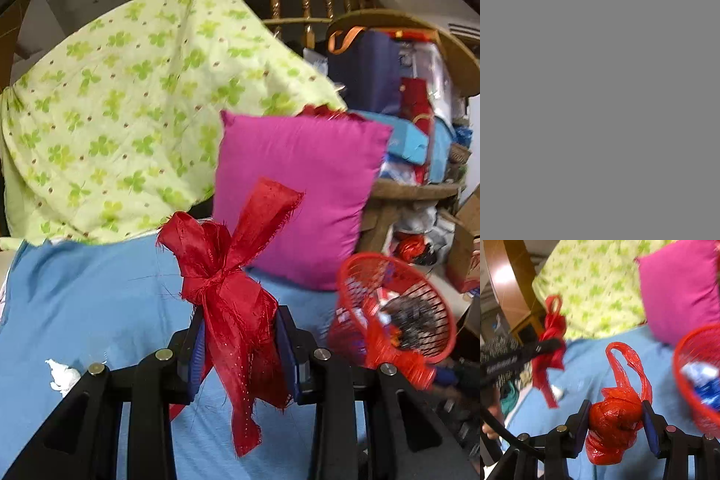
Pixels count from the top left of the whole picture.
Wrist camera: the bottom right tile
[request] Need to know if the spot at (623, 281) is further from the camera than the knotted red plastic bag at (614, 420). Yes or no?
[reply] yes
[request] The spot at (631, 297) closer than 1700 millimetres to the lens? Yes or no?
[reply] yes
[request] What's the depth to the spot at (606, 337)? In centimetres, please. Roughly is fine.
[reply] 88 centimetres
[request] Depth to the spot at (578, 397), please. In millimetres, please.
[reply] 442 millimetres
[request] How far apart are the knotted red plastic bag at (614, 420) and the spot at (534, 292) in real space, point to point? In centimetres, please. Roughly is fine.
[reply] 145 centimetres
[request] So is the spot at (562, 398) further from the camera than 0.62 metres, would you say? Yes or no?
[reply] no
